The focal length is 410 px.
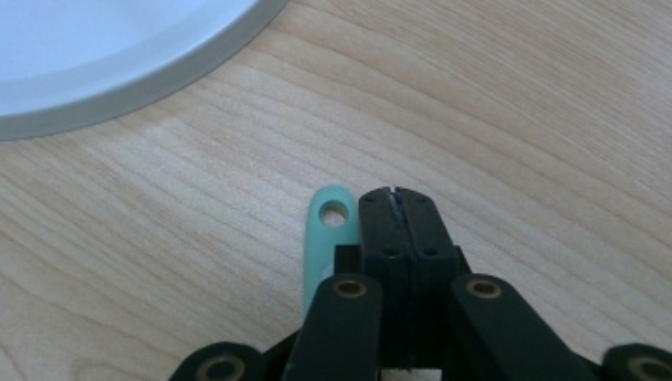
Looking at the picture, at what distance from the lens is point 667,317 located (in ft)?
0.357

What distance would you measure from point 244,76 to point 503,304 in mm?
105

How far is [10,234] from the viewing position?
0.117 meters

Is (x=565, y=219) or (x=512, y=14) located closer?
(x=565, y=219)

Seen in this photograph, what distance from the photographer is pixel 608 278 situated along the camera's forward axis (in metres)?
0.112

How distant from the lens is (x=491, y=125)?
128 millimetres

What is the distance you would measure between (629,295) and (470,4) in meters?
0.107

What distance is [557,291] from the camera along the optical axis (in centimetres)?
11.1

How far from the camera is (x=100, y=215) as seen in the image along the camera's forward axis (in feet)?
0.389

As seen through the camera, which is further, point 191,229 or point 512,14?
point 512,14

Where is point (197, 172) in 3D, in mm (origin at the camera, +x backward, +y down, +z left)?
(-123, -5, 41)

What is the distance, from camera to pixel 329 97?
0.131 m

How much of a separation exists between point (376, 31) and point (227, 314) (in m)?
0.101

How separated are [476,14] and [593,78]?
45 millimetres

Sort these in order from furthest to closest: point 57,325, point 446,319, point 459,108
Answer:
point 459,108
point 57,325
point 446,319

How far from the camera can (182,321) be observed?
4.30 inches

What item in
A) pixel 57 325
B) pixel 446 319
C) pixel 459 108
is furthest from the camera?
pixel 459 108

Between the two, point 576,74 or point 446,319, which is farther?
point 576,74

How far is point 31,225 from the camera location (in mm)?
118

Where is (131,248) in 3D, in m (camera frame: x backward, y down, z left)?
(-0.116, 0.016, 0.056)

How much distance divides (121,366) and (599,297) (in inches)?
5.09

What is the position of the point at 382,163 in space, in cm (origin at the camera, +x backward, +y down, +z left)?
(-12.4, -0.8, -1.4)

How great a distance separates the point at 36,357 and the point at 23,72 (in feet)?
0.259
